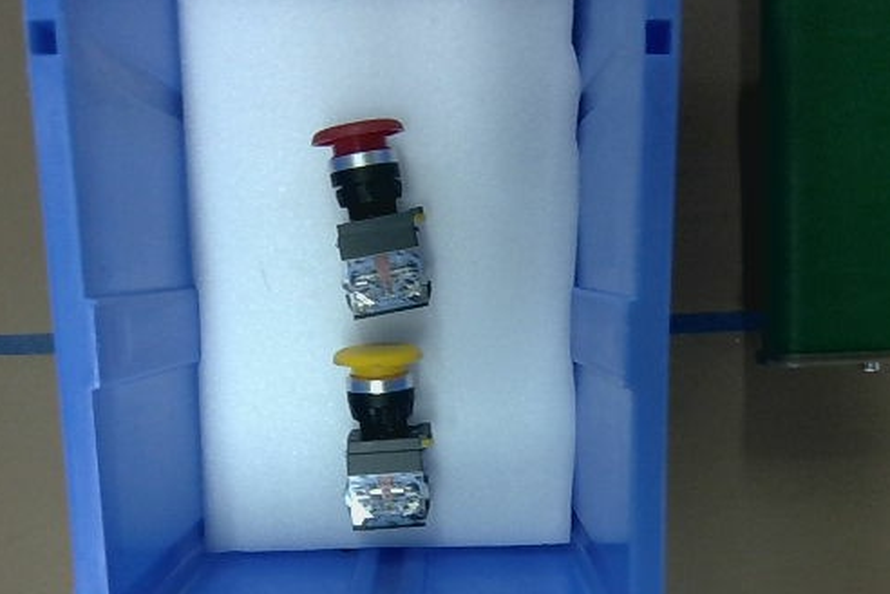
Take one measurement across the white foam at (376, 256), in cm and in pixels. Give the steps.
Actual span ≈ 16.9 cm
Edge pixels: (196, 261), (574, 252)
Span in the image = √((574 - 196)² + (261 - 252)²) = 378 px
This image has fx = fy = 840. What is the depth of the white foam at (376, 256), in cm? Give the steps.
Depth = focal length × actual span / span in the image = 840 × 16.9 / 378 = 37.6 cm
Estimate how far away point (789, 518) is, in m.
0.432
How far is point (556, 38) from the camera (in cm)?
36.2
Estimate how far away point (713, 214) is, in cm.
40.5
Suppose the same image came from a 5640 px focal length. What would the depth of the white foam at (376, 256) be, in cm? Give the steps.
Depth = focal length × actual span / span in the image = 5640 × 16.9 / 378 = 252.2 cm
